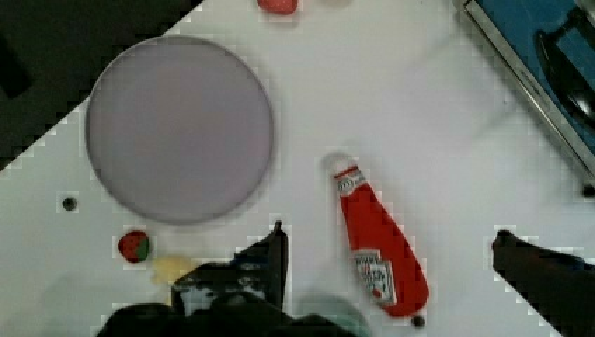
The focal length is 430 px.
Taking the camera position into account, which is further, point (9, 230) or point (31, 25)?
point (31, 25)

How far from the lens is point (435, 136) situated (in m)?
0.566

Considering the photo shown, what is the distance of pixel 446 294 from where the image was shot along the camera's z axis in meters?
0.566

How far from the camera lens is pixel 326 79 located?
0.558 meters

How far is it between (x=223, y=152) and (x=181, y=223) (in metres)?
0.103

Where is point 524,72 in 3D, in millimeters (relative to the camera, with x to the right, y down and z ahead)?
(276, -115, 546)

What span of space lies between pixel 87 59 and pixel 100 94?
2.632 feet

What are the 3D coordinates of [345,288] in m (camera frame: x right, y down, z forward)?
(0.054, 0.161, 0.561)

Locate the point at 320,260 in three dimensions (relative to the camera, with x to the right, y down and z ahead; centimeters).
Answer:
(2.1, 12.5, 55.9)

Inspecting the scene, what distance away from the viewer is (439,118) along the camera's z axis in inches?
22.26

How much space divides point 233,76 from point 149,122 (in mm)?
118

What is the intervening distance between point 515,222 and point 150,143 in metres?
0.480

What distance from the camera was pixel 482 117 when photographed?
1.863 feet

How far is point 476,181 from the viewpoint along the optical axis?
570 mm

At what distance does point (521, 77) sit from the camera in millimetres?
549

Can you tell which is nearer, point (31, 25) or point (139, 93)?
point (139, 93)

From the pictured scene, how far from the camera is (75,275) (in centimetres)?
54.8

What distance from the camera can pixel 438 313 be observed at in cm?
56.4

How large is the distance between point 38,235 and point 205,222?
0.682 feet

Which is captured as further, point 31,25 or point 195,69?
point 31,25

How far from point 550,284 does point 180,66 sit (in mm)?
483
